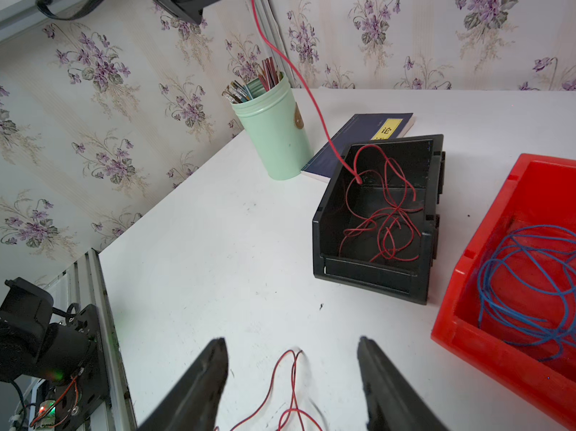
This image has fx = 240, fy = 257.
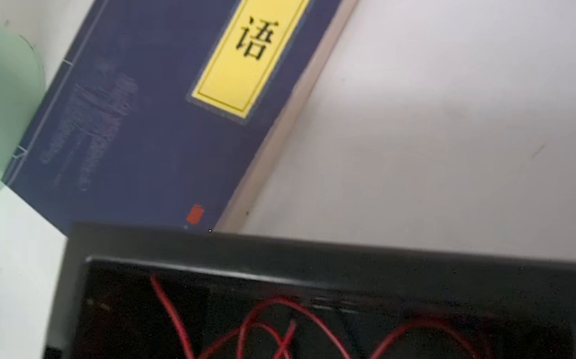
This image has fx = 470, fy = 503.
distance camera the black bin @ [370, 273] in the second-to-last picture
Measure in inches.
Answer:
10.1 inches or so.
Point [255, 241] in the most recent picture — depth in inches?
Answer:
Maybe 4.3 inches.
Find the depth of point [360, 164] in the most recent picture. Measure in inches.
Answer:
Somewhere near 7.2 inches.
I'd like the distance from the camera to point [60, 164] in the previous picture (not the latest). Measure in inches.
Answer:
I'd estimate 20.9 inches.
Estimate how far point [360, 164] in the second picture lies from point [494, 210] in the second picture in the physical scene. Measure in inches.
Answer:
Just about 1.7 inches.
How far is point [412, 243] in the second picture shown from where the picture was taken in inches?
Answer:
It's roughly 6.8 inches from the lens.
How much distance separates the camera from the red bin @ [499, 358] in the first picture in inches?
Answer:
7.0 inches or so.
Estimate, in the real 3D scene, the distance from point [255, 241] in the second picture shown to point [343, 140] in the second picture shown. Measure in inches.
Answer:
Just about 3.5 inches.
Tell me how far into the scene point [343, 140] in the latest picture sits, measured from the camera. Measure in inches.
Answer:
Roughly 7.4 inches.
